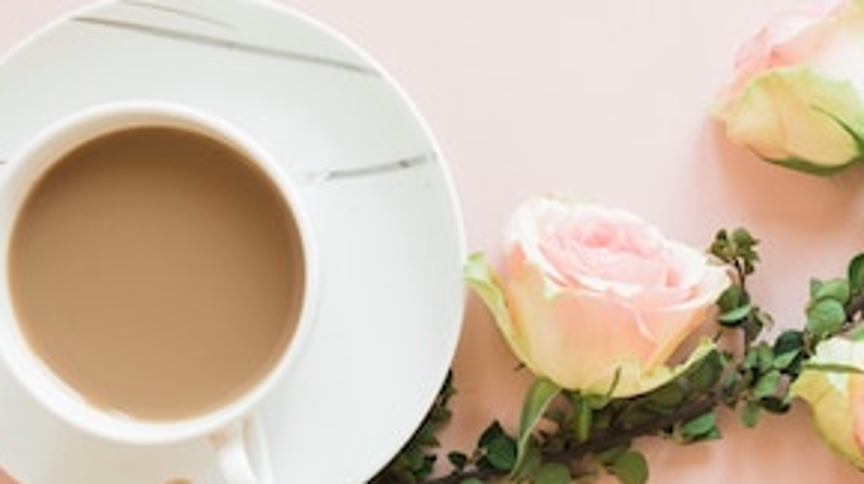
**How wide does the pink rose seen at (596, 297) measure? (in mm) Just the number.**
61

**Can you measure the white saucer seen at (336, 189) to the white coffee cup seen at (150, 282)? (in mm) Just the number.**
55

**Please report the distance between the lens and the white coffee cup. (in mm) Just the number.**
651

